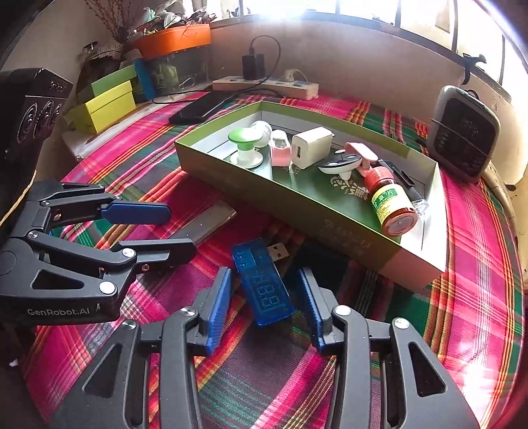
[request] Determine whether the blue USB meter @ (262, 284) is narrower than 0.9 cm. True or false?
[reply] false
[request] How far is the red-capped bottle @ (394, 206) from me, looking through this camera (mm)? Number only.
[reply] 123
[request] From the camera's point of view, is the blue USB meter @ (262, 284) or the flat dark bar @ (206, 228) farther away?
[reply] flat dark bar
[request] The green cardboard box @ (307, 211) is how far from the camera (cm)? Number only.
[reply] 12.7
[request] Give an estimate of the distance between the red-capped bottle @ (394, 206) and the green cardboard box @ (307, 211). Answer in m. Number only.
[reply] 0.066
